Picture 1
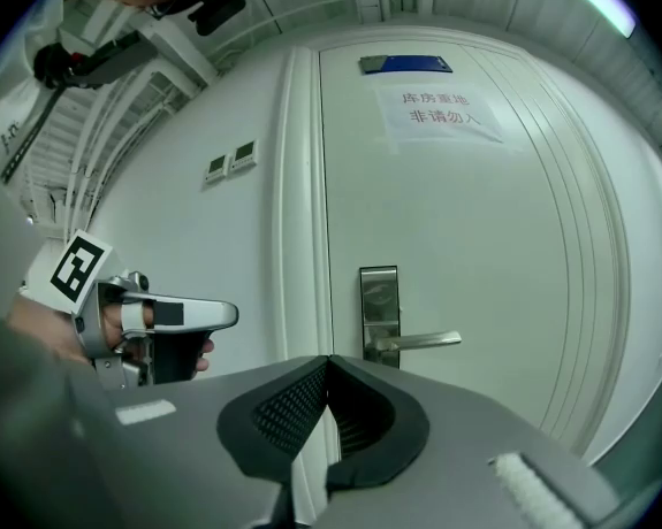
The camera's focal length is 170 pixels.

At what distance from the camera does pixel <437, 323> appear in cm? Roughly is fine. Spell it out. Twenty-eight centimetres
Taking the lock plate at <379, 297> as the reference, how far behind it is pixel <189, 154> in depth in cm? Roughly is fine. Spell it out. Twenty-one centimetres
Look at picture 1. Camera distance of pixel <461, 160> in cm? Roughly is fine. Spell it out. Twenty-eight centimetres
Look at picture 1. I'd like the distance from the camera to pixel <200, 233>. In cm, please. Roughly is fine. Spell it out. Forty-four centimetres
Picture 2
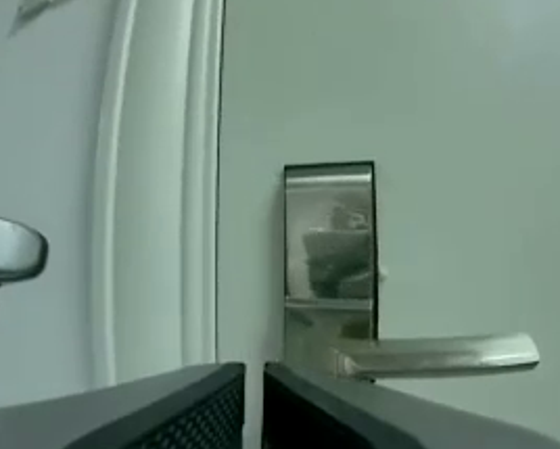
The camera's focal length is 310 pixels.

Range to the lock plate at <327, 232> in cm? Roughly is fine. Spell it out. Twenty-three centimetres
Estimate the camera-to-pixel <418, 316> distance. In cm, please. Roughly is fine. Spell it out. Twenty-one centimetres
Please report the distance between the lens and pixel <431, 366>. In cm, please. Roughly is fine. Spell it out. Fifteen centimetres
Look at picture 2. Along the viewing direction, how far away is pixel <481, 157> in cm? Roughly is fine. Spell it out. Twenty centimetres
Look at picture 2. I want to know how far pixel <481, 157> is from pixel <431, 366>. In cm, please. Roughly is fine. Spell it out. Fifteen centimetres
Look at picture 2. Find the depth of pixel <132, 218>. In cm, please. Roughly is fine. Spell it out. Twenty-six centimetres
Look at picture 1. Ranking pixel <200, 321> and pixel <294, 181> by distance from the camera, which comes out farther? Pixel <294, 181>
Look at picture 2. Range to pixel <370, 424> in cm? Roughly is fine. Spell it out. Seven centimetres
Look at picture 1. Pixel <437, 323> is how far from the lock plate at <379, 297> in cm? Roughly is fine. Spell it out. Twelve centimetres
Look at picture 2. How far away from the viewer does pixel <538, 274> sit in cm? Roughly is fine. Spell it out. Nineteen centimetres
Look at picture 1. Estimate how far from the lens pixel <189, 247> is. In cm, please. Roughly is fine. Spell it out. Forty-five centimetres
